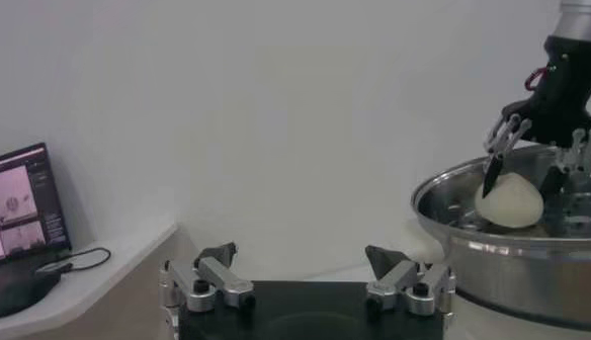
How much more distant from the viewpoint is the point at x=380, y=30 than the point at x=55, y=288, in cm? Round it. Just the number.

12

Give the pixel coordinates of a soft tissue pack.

Can't see any soft tissue pack

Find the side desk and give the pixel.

x=85, y=283

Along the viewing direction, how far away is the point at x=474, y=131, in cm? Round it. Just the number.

67

